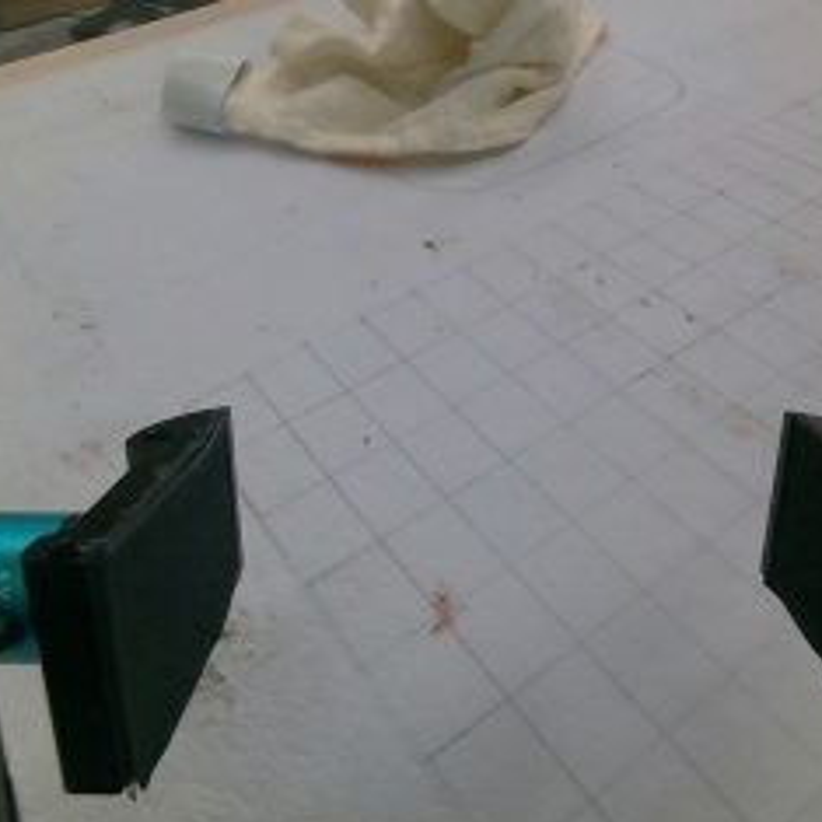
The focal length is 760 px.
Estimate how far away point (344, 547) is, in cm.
17.7
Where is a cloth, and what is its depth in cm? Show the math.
Position in the image: (431, 82)
Edge pixels: (169, 78), (571, 78)
Span in the image = 571 − 169 = 402 px
Actual span ≈ 17.0 cm
Distance = focal length × actual span ÷ span in the image = 760 × 17.0 ÷ 402 = 32.1 cm
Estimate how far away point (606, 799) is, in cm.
13.6
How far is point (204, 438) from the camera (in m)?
0.094
